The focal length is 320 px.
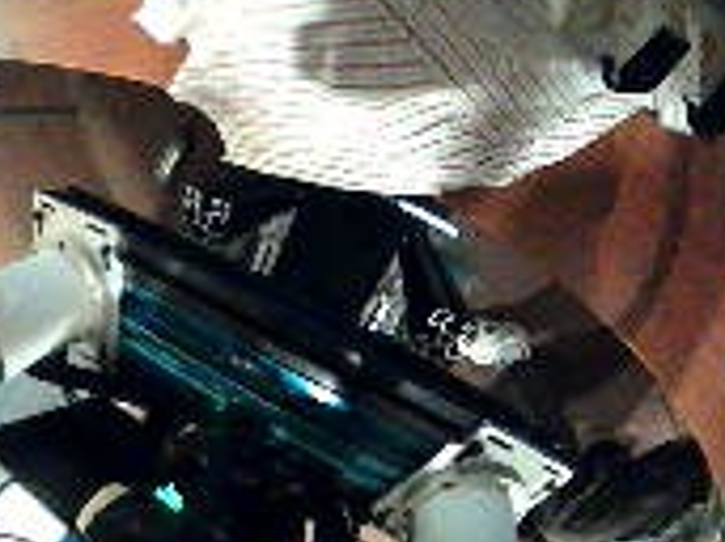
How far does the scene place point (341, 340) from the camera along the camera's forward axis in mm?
246

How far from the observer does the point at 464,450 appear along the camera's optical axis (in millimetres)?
260

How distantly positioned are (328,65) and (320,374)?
214 millimetres

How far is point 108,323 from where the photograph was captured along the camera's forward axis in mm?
243

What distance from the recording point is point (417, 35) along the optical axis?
129 millimetres

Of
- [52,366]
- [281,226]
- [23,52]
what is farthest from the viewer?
[281,226]

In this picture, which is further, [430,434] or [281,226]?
[281,226]

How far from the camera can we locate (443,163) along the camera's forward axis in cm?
14.8

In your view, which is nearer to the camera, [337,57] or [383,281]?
[337,57]

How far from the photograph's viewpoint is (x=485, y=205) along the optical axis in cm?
15.2

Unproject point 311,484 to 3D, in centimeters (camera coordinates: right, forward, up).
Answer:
(-3.8, 29.7, -22.5)

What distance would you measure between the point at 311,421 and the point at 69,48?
0.353m

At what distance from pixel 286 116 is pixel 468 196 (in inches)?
3.60

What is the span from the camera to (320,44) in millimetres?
131

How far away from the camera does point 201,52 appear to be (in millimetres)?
131

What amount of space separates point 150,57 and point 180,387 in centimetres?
29.4

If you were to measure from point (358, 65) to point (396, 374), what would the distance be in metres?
0.206

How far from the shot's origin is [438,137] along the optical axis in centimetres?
14.5

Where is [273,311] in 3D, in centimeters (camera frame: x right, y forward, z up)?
(-6.7, 24.1, -3.1)

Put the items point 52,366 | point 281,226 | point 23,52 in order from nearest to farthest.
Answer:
1. point 23,52
2. point 52,366
3. point 281,226

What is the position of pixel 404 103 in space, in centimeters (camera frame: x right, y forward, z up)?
(2.3, 14.0, 7.3)

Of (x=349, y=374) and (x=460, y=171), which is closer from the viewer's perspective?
(x=460, y=171)
